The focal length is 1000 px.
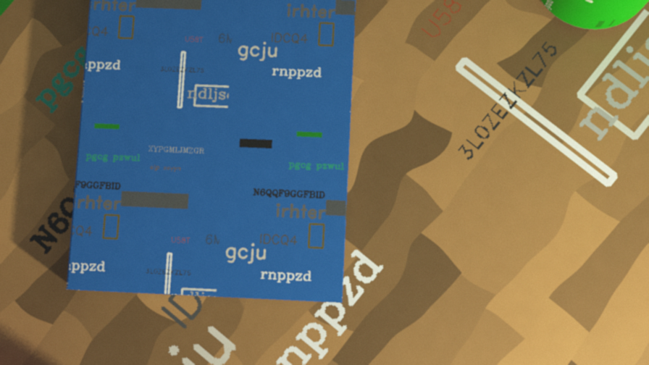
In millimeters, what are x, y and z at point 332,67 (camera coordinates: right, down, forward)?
(4, -60, 519)

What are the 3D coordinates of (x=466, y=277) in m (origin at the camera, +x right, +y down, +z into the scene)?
(0.074, 0.049, 0.522)

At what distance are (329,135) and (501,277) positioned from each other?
116 mm

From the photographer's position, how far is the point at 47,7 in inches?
21.66

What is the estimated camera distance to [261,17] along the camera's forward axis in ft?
1.719

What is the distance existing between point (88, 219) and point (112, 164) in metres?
0.031

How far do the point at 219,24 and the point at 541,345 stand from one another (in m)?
0.237

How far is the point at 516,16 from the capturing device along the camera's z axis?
53.9 centimetres

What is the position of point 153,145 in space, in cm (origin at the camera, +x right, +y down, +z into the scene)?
(-8.9, -1.9, 51.7)

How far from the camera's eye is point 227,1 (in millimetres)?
526

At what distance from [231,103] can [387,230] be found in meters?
0.106

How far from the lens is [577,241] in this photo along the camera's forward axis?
20.54 inches

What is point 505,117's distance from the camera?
0.532 meters

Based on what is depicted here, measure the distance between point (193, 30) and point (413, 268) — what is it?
0.170m

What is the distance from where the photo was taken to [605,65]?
533 millimetres

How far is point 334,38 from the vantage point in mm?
521

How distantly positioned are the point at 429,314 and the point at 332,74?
0.442 ft

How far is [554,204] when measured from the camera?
1.721 feet
